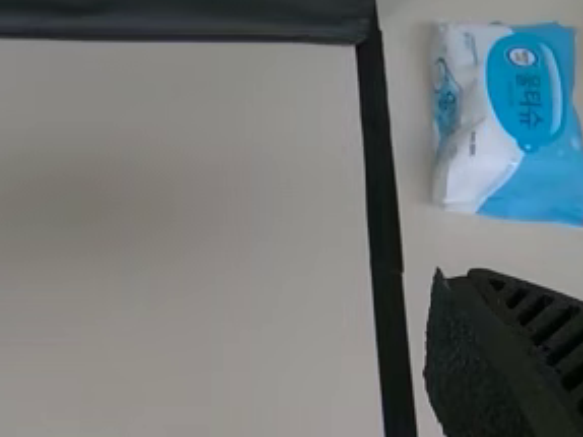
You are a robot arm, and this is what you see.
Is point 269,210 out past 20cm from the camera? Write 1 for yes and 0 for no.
1
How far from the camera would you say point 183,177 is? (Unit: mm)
around 490mm
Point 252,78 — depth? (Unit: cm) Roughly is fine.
around 53cm
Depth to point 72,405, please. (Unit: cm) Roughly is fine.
around 42cm
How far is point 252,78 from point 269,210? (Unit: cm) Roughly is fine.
around 10cm
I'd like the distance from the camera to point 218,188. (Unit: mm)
around 490mm
